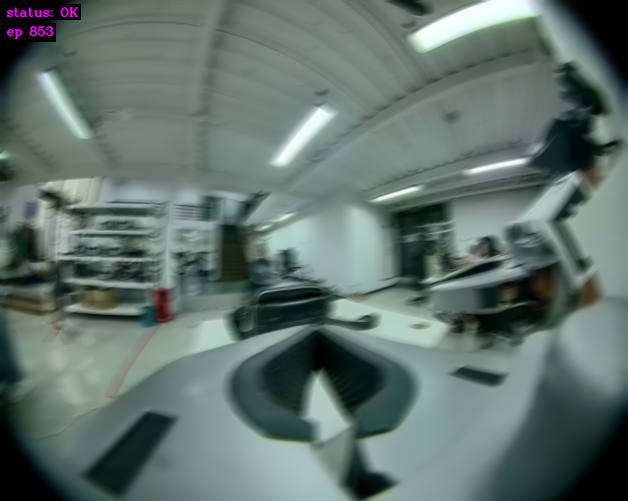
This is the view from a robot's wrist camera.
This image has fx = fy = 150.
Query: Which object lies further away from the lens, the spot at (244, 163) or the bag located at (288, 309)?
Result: The spot at (244, 163)
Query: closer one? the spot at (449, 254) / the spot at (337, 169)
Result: The spot at (449, 254)
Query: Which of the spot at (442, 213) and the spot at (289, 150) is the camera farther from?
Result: The spot at (442, 213)
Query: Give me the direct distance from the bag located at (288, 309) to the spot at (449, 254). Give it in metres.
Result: About 1.67 m
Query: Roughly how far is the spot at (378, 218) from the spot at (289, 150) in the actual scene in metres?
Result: About 3.25 m
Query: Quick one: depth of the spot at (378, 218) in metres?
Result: About 4.16 m
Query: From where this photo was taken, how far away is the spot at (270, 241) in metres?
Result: About 5.71 m
